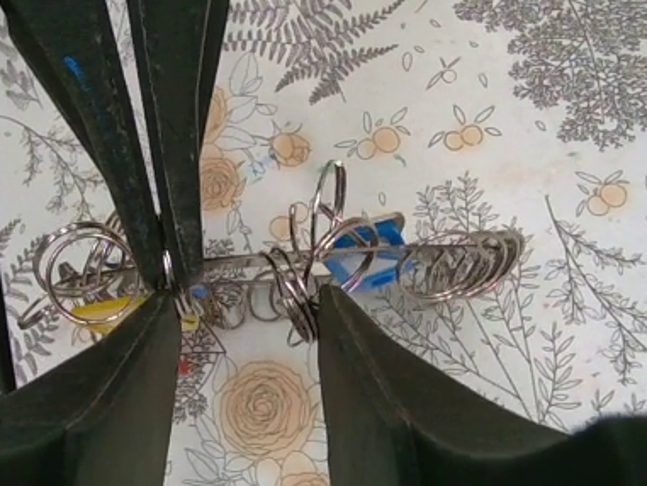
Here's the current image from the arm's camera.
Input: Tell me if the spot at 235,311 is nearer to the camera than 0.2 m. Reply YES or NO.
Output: NO
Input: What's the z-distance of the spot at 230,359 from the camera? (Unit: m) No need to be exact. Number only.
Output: 0.28
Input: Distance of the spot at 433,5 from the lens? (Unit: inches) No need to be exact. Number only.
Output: 13
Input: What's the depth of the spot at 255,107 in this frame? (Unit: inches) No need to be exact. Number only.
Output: 13
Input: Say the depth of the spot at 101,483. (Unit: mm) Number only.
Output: 73
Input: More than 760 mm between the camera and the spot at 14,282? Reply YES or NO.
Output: NO
